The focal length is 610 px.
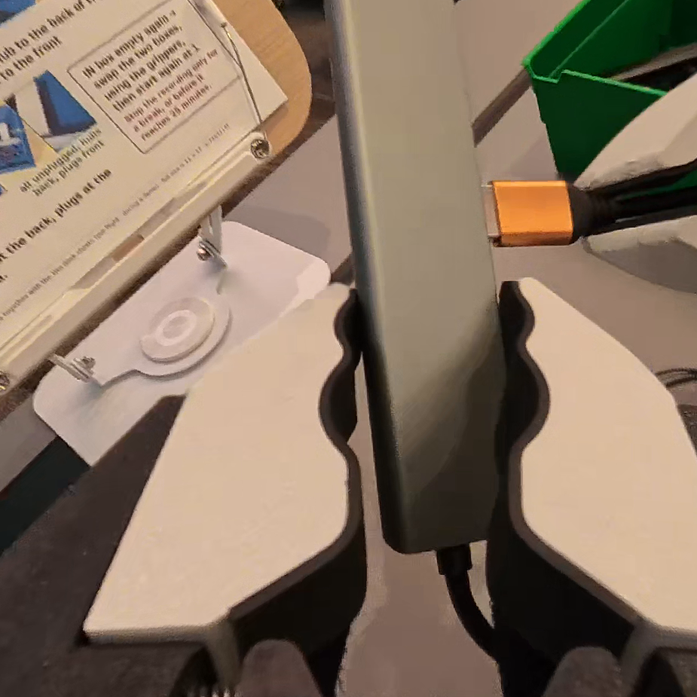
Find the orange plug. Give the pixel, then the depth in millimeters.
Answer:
[530,213], 129 millimeters

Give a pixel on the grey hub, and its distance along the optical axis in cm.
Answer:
(404, 202), 12.0 cm

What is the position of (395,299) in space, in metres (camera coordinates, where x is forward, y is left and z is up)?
(0.118, -0.010, 0.010)

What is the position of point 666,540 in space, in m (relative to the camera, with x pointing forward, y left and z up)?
(0.068, -0.038, -0.023)

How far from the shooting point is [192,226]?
367 mm

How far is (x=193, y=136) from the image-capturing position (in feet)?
1.22

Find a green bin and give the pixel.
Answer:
[639, 76]

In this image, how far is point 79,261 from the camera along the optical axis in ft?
1.16

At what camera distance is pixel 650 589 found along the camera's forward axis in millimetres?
63

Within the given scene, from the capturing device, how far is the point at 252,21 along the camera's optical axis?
0.38 m

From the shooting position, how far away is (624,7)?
17.50 inches

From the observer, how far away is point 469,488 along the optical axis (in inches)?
4.61

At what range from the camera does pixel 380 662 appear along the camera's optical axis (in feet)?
1.05
